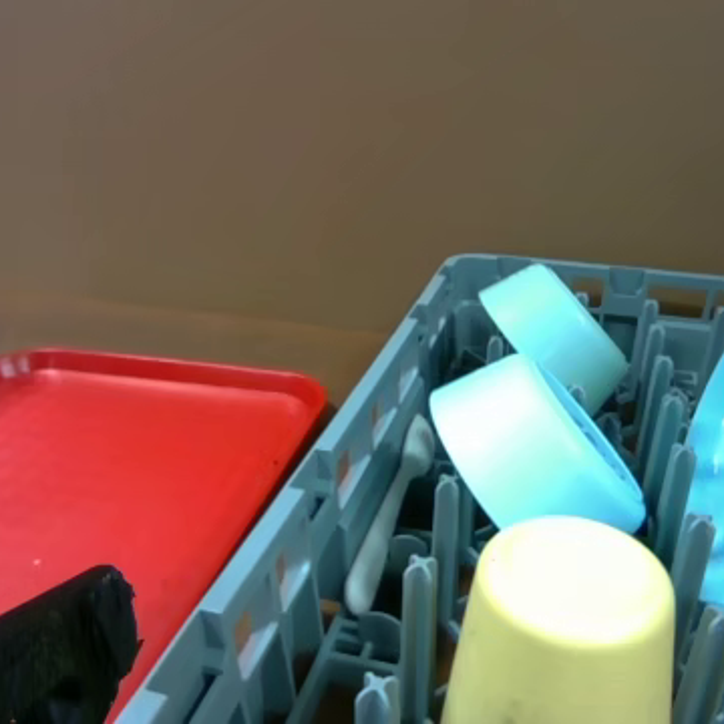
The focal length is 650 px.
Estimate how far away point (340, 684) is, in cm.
28.7
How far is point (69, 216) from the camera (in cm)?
68.9
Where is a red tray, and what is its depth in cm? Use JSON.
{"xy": [75, 461], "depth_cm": 44.0}
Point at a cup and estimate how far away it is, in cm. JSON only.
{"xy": [550, 328], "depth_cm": 40.3}
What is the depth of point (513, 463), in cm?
26.8
